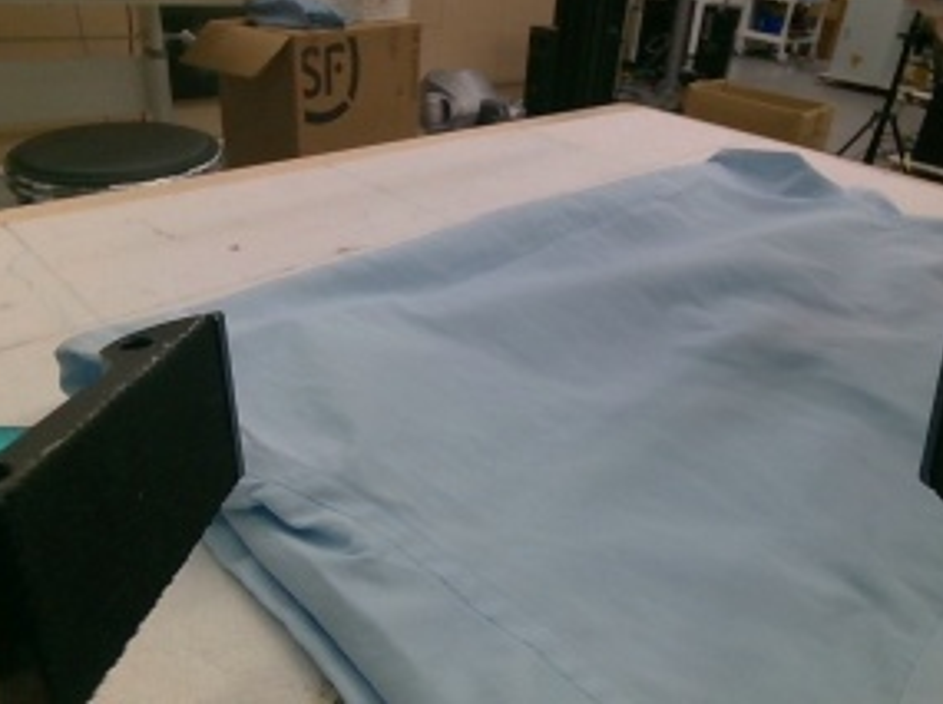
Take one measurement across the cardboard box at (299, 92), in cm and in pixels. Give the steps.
True size ≈ 56.2 cm
Edge pixels: (220, 92), (418, 92)
Size in the image = 418 − 220 = 198 px
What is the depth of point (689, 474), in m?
0.242
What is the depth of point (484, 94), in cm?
272.7
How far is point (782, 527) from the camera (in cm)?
22.1
